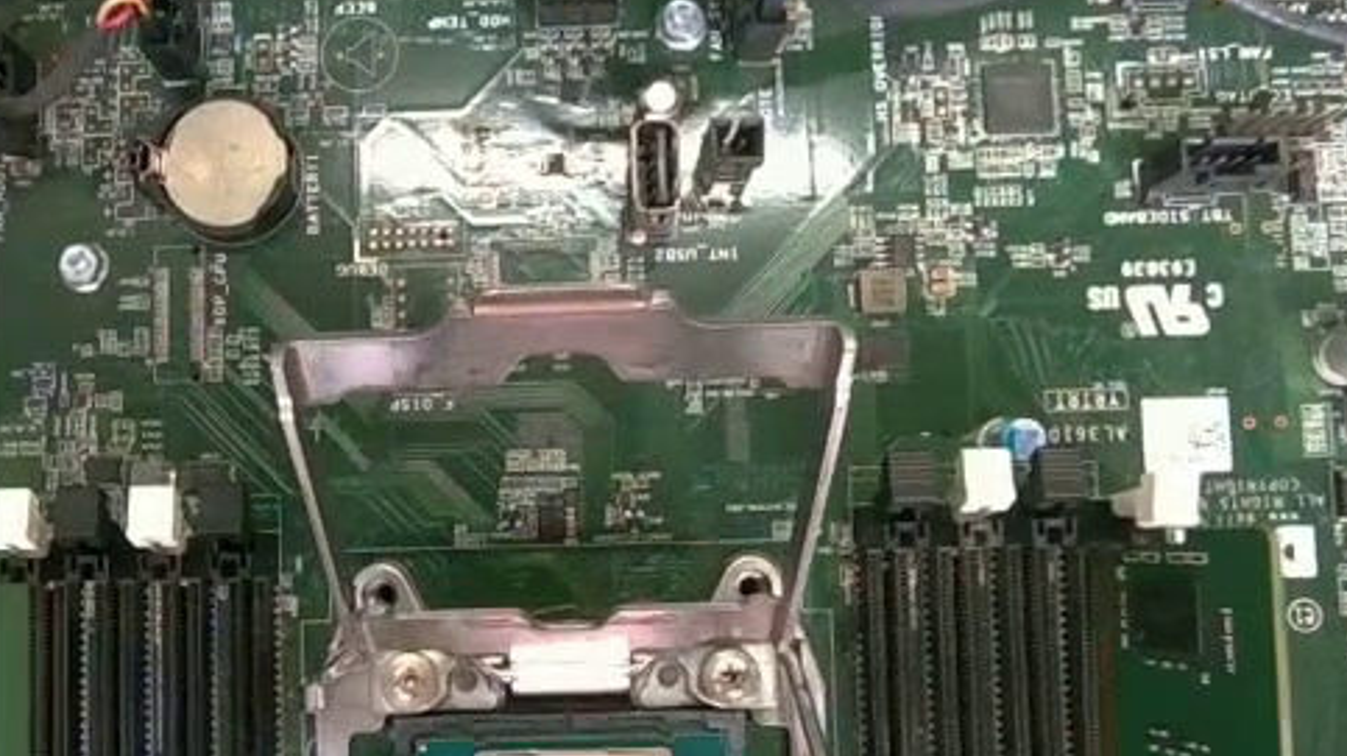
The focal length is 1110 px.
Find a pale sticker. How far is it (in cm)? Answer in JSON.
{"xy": [1183, 425], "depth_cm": 16.6}
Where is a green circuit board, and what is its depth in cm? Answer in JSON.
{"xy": [974, 193], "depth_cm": 17.0}
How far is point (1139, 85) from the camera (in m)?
0.170
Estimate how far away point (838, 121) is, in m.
0.171
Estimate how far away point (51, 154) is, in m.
0.175
